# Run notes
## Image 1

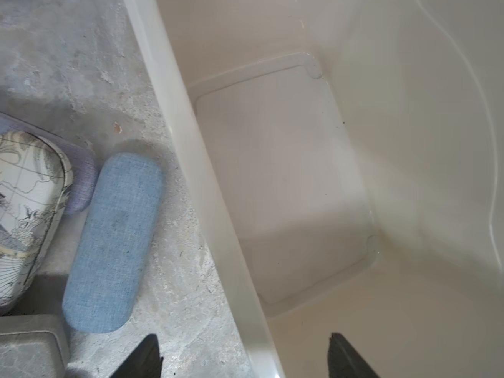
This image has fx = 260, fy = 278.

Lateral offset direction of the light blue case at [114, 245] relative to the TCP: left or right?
left
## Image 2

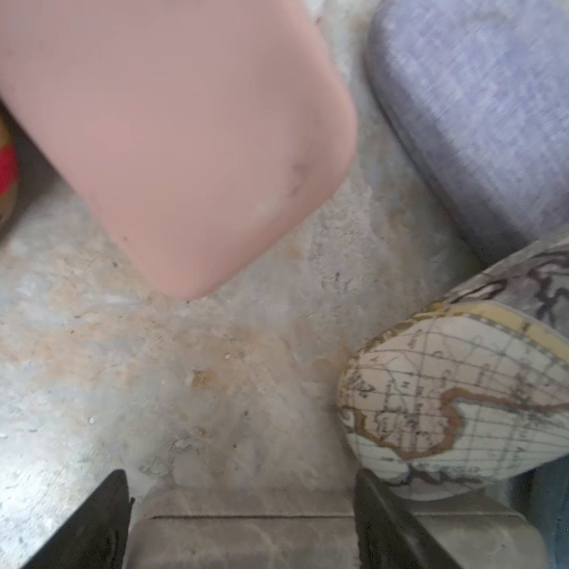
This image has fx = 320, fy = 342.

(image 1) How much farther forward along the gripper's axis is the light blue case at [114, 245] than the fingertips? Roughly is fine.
13 centimeters
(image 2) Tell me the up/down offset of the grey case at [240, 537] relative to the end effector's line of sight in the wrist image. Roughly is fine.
1 centimeter down
